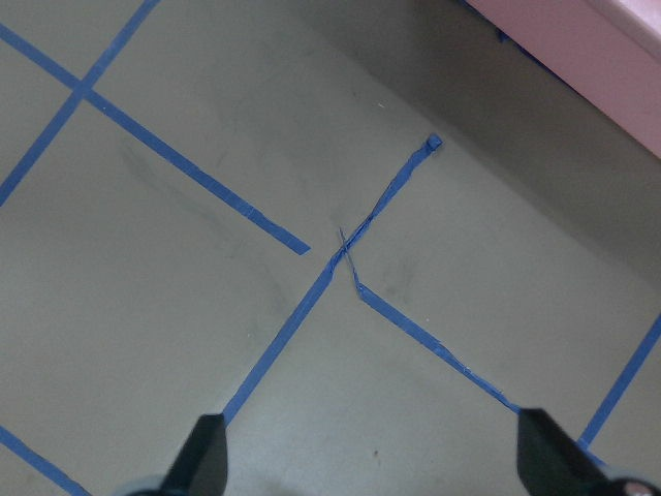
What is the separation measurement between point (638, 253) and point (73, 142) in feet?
1.48

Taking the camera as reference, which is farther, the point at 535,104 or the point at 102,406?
the point at 535,104

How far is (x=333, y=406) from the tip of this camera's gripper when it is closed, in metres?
0.21

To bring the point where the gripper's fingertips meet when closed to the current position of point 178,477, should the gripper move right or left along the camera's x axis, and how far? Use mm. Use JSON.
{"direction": "left", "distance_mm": 48}

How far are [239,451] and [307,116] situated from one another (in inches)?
10.26

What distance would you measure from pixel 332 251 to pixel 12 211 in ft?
0.80

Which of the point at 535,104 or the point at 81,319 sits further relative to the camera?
the point at 535,104

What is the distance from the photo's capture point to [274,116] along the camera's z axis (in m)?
0.37

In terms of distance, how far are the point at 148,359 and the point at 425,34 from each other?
332 mm

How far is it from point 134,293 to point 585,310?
1.141ft

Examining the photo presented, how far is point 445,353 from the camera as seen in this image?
1.212 ft

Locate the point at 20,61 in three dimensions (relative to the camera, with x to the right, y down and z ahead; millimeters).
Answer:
(-241, -145, 368)

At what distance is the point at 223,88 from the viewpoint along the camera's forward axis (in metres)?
0.37

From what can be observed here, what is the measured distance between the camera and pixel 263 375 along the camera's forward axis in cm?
36.3

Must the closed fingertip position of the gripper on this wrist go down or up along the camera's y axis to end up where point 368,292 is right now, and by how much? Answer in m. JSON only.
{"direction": "up", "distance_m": 0.024}

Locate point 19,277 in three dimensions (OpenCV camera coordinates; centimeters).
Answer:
(-23.5, 2.1, 36.0)

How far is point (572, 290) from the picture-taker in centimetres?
37.6

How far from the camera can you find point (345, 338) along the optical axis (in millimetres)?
367

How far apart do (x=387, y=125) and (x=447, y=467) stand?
267 mm

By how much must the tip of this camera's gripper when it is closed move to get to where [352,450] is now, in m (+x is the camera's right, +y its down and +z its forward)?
(0.004, 0.094, 0.202)

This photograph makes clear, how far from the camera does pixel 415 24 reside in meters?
0.38

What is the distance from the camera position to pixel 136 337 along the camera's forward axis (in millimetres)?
361

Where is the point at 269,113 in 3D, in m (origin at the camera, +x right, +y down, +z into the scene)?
(-0.049, -0.106, 0.374)

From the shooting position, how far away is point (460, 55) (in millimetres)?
383
